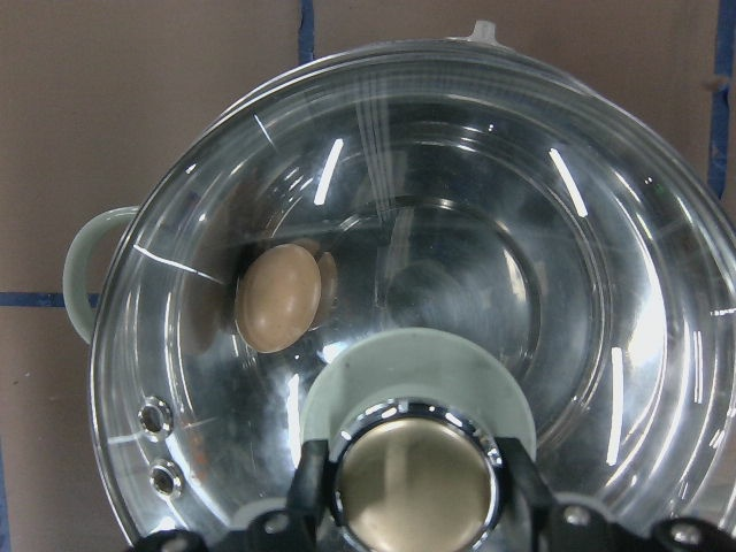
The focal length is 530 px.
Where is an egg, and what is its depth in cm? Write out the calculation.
Position in the image: (280, 288)
Endpoints: (278, 246), (278, 350)
Apparent size = 350 - 246 = 104 px
Real size ≈ 5.3 cm
Distance = focal length * real size / apparent size = 530 * 5.3 / 104 = 27.0 cm
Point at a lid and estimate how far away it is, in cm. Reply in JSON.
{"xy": [487, 204], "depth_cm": 27.2}
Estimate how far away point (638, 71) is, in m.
0.304
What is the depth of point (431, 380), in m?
0.156
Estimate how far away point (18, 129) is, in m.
0.354
